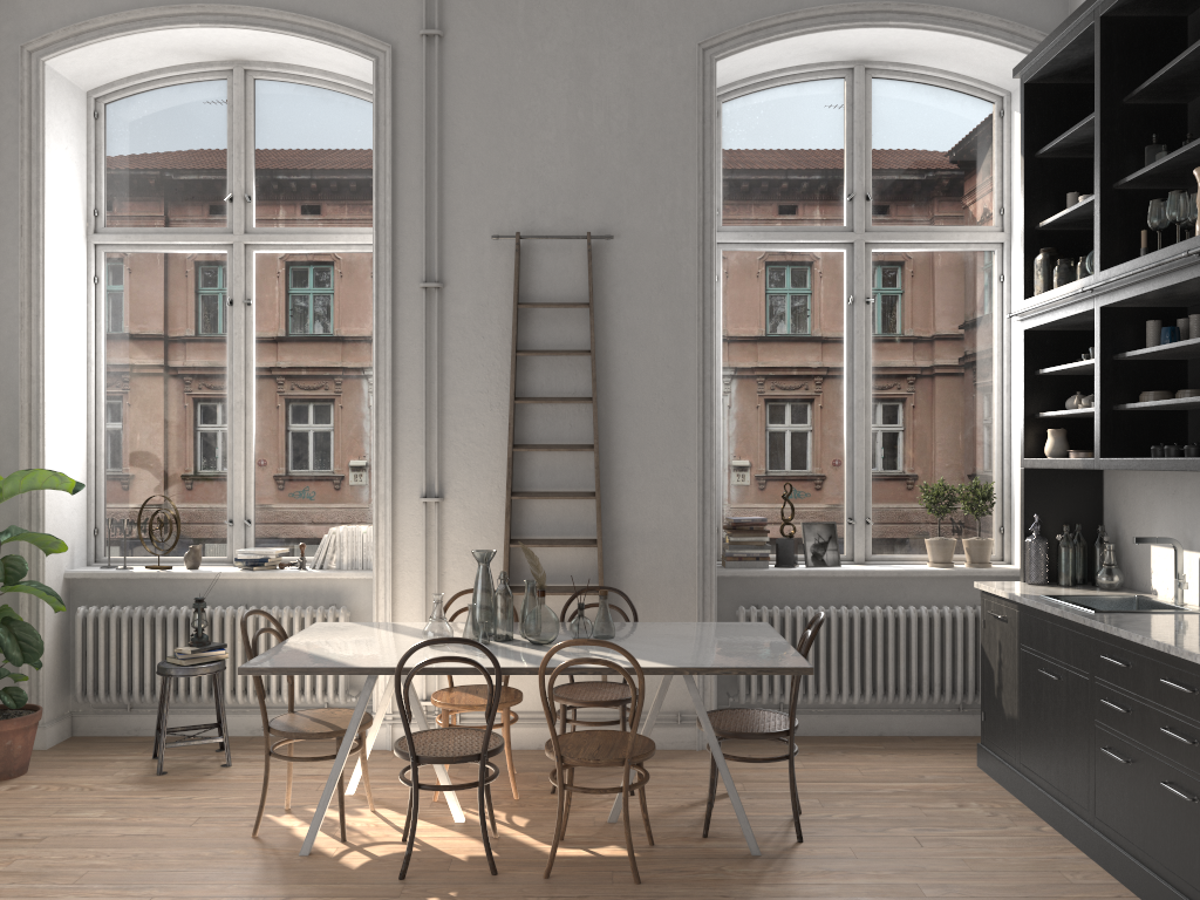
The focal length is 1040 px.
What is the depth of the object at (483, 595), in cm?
467.2
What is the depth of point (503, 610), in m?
4.517
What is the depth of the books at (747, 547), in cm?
599.4
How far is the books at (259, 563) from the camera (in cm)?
598.5
